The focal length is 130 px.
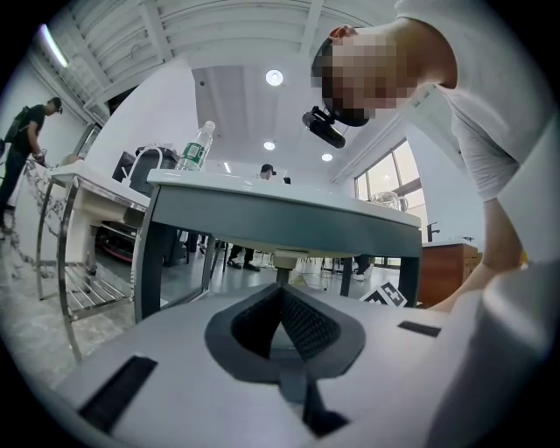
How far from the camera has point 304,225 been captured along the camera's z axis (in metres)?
0.230

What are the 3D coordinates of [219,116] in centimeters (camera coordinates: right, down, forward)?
(-266.2, -463.7, 455.8)

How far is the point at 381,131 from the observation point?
347.6cm

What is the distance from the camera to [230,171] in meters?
6.378

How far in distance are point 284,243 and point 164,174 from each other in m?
0.275

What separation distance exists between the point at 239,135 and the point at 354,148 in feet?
17.415

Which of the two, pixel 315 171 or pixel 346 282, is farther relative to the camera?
pixel 315 171

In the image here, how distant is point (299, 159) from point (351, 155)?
2.496 m

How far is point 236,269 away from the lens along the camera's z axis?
69.41 inches

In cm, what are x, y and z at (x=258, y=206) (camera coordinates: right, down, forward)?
(-3.7, -2.7, 22.6)

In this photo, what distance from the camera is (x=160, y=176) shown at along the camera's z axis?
206 millimetres

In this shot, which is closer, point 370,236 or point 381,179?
point 370,236

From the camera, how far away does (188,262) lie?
1356 mm

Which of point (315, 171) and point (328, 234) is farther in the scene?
point (315, 171)

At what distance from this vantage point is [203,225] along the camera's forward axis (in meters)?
0.214

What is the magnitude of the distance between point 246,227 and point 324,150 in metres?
6.568

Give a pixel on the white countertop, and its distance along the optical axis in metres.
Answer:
[288, 194], 0.227 metres

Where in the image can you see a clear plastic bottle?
[197, 148]

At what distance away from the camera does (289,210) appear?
0.230 m
